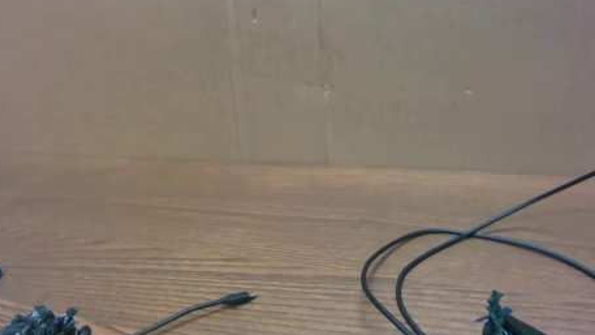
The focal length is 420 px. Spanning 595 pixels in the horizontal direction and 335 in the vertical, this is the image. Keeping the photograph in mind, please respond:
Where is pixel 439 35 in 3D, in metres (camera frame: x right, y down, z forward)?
(0.181, -0.168, 0.552)

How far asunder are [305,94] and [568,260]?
38.9 cm

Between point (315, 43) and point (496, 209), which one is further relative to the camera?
point (315, 43)

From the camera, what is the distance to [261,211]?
0.544 m

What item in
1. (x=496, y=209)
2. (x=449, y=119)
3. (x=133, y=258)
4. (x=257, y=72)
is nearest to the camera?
(x=133, y=258)

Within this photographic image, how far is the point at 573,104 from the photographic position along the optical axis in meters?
0.535

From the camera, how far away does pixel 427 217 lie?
0.500m

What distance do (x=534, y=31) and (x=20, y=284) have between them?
65.5 cm

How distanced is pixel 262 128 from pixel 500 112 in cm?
34.1

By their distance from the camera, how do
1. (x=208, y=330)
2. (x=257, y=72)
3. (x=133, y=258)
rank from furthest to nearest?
(x=257, y=72) > (x=133, y=258) > (x=208, y=330)

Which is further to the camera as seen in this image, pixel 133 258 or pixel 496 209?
pixel 496 209

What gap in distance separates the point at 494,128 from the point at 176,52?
1.593 ft

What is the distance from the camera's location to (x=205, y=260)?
1.487 ft

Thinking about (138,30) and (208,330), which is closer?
(208,330)

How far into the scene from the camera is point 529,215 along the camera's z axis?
1.586 feet

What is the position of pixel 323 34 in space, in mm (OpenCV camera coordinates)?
(36, -185, 596)

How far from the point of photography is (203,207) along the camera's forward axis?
56.9 centimetres

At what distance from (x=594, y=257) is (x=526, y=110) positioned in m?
0.215

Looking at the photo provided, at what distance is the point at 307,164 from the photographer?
674 mm

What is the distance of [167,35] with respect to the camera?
66.8 centimetres

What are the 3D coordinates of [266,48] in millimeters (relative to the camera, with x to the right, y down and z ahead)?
(-47, -175, 628)

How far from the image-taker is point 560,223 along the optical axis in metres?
0.464

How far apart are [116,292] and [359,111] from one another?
400 millimetres
